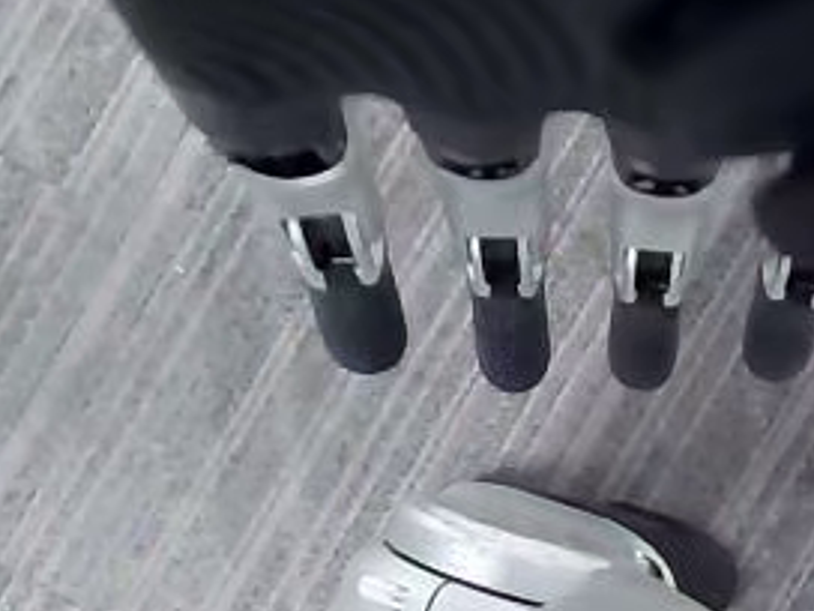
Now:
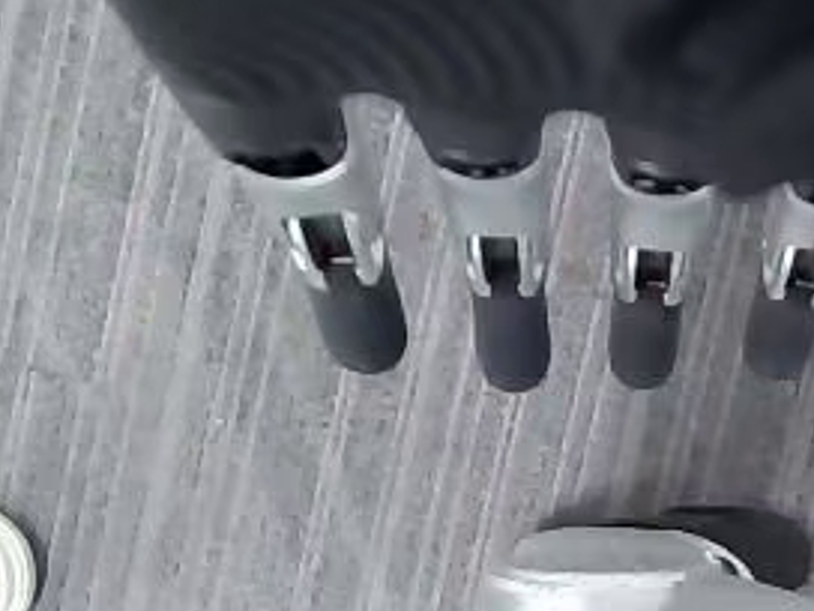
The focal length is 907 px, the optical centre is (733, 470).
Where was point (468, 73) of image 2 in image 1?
on the gripper
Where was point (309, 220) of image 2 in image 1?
on the gripper
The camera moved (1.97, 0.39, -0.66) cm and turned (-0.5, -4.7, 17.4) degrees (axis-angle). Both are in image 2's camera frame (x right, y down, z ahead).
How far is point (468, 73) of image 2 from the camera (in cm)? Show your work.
Match in image 1: it moves with the camera, so can't triangulate
Depth: about 8.2 cm
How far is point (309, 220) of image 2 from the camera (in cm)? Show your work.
Match in image 1: it moves with the camera, so can't triangulate
Depth: about 13.0 cm
